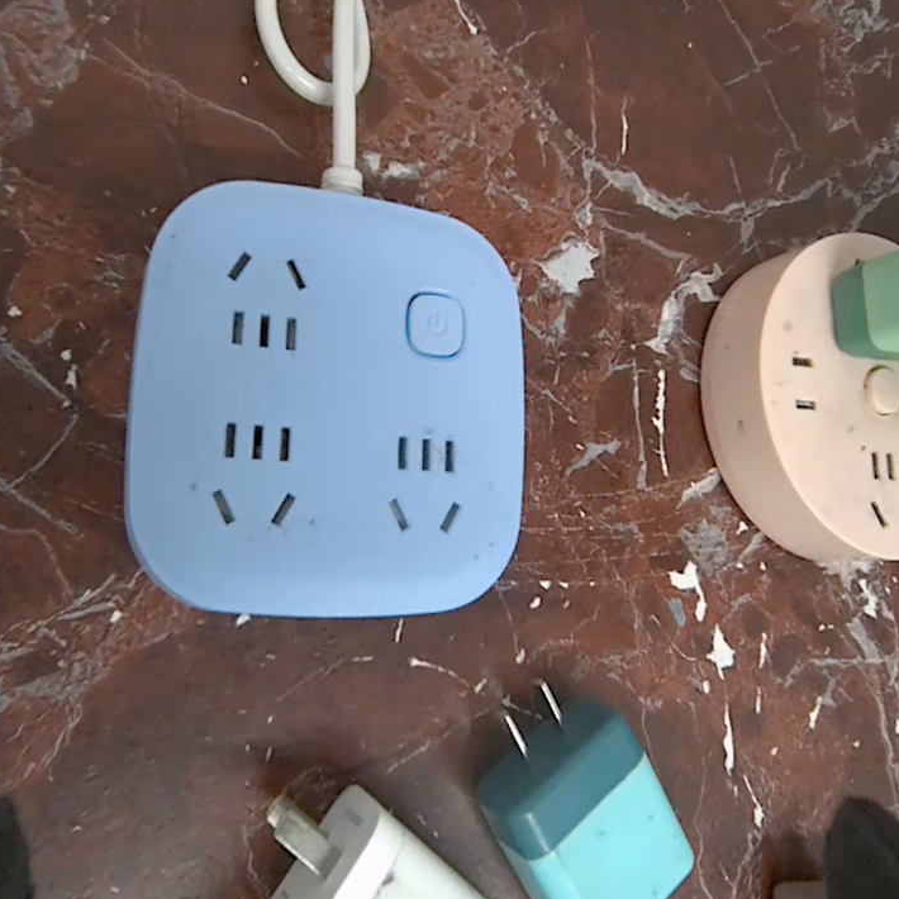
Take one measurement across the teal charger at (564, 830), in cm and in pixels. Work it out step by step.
Real span ≈ 4.4 cm
Opposite edges: (510, 864), (656, 774)
Apparent span = √((656 - 510)² + (864 - 774)²) = 172 px
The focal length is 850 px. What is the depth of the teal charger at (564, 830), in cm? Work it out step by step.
Distance from the camera = focal length · real span / apparent span = 850 · 4.4 / 172 = 21.7 cm
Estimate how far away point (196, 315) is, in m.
0.200
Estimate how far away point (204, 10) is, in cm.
24.6
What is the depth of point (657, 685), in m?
0.261
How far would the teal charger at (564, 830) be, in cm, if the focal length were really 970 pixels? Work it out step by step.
Distance from the camera = focal length · real span / apparent span = 970 · 4.4 / 172 = 24.8 cm
